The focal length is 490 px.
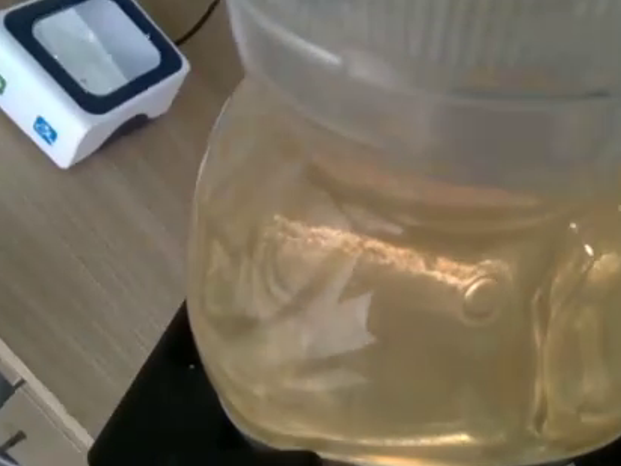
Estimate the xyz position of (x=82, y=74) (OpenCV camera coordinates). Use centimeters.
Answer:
(-16.0, -11.2, 35.9)

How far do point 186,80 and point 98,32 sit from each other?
0.103 m

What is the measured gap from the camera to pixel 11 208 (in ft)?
1.156

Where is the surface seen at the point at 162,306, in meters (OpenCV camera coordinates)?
(-0.114, 0.057, 0.391)

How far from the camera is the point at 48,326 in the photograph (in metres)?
0.344

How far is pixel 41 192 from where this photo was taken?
0.367 metres

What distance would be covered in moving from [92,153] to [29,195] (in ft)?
0.189

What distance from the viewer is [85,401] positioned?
0.339m

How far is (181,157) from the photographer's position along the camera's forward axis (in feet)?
1.449

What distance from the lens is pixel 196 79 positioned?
1.567 ft

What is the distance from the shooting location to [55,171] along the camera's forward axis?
0.377 m

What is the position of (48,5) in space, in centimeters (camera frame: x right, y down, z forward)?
(-18.3, -16.0, 36.0)

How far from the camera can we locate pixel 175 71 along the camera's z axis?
403 millimetres

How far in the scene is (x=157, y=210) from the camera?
413 millimetres
